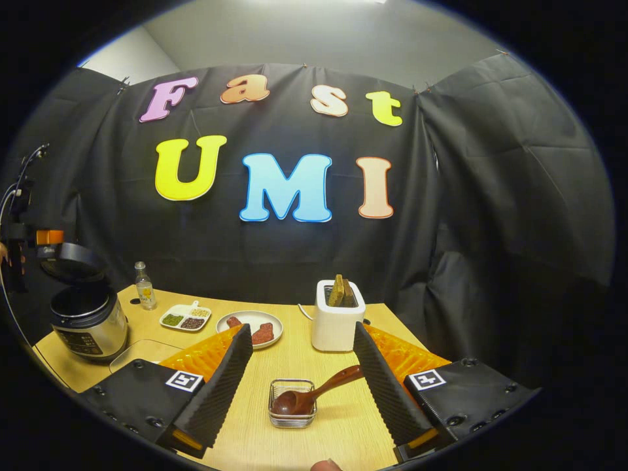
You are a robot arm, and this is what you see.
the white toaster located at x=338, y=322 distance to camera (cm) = 44.6
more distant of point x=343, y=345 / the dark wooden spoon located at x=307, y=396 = point x=343, y=345
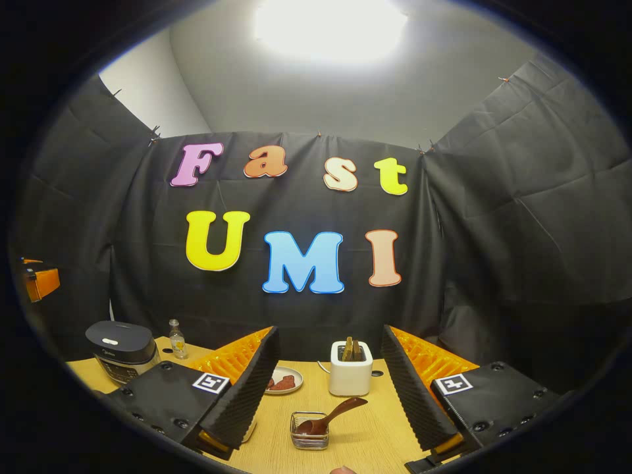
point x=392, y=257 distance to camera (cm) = 98.9
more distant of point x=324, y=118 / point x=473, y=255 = point x=324, y=118
